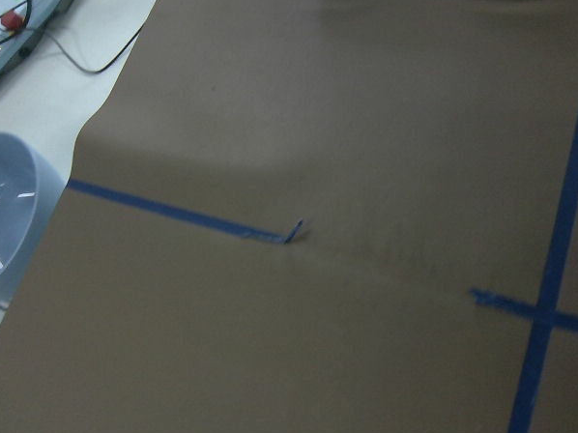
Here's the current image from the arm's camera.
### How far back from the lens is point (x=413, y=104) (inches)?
13.0 inches

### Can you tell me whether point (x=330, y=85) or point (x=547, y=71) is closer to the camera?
point (x=547, y=71)

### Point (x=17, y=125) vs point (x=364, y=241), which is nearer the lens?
point (x=364, y=241)

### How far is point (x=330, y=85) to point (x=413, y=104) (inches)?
2.7 inches

